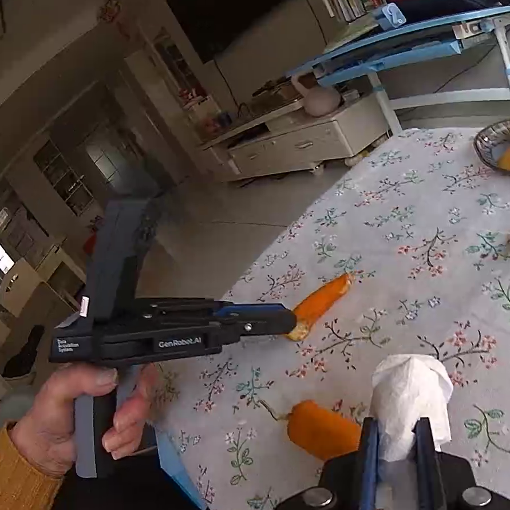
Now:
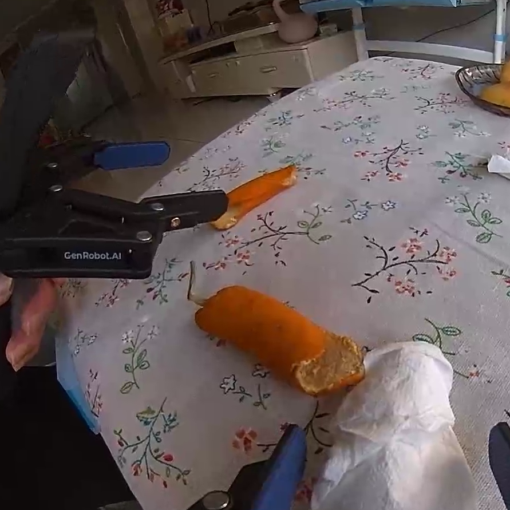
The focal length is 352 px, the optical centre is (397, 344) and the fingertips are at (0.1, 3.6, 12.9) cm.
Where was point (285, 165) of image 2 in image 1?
[339, 271]
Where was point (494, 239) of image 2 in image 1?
out of view
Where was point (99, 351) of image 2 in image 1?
[204, 449]
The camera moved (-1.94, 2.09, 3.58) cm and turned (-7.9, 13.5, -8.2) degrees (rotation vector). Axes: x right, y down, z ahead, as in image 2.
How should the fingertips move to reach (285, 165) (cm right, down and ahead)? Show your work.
Same point in image 1: (339, 271)
Lens distortion: too large to triangulate
Depth ≈ 23.5 cm
Right of the camera ≈ -8.6 cm
Down from the camera ≈ -13.8 cm
From the fingertips = (right, down, depth) − fingertips = (-8.6, -13.8, 23.5) − (0.1, 3.6, 12.9) = (-8.7, -17.4, 10.6) cm
Between the fingers? no
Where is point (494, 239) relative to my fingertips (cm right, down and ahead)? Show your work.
Same point in image 1: out of view, so can't triangulate
Depth ≈ 17.9 cm
Right of the camera ≈ 5.2 cm
Down from the camera ≈ -5.7 cm
From the fingertips = (right, down, depth) − fingertips = (5.2, -5.7, 17.9) − (0.1, 3.6, 12.9) = (5.1, -9.3, 5.0) cm
Between the fingers? no
